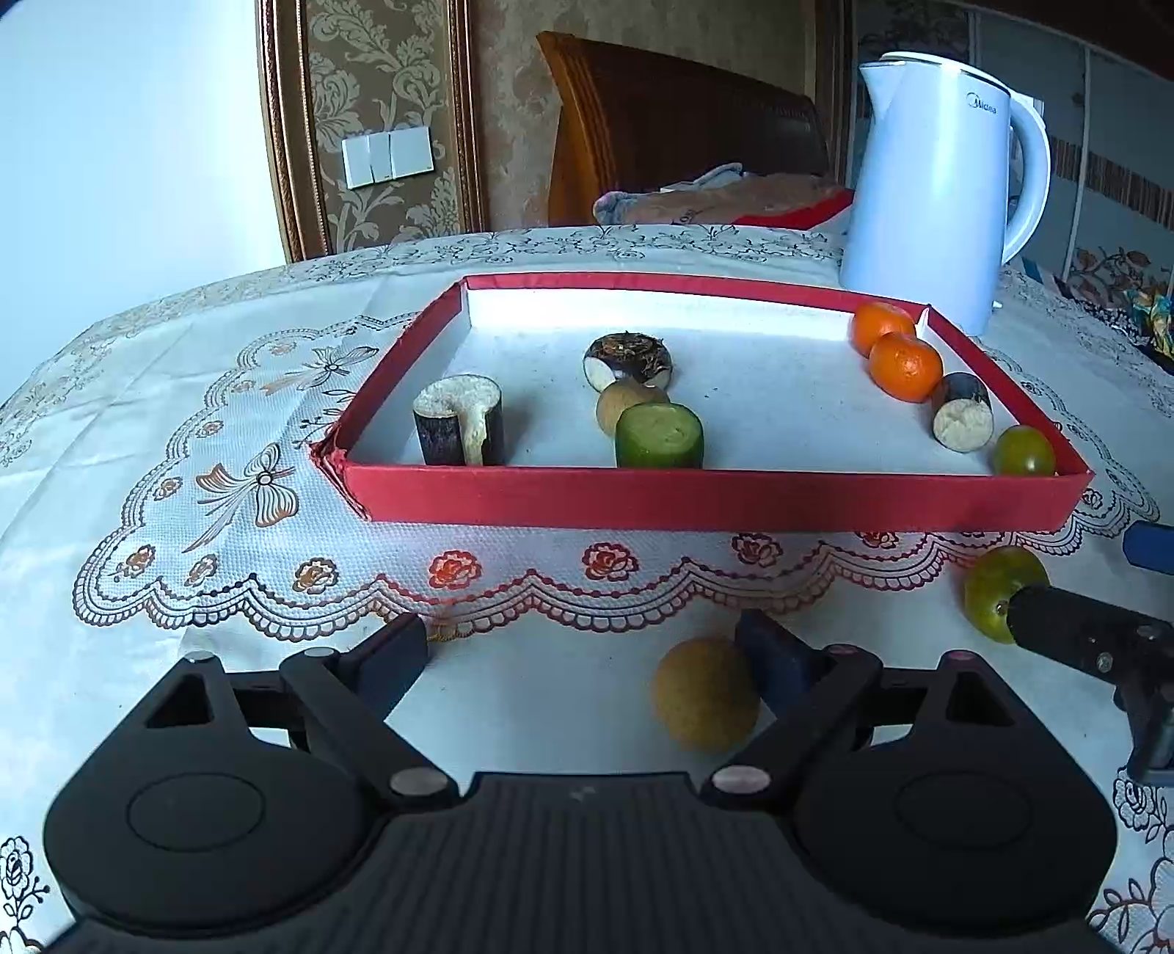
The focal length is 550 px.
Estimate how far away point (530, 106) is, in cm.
99.9
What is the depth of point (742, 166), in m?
1.523
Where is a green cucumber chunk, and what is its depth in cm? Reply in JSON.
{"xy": [657, 434], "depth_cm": 19.1}
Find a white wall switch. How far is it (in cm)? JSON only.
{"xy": [387, 156], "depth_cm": 77.5}
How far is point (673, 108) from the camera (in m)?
1.208
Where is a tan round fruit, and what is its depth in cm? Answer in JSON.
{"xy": [705, 693], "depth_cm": 12.7}
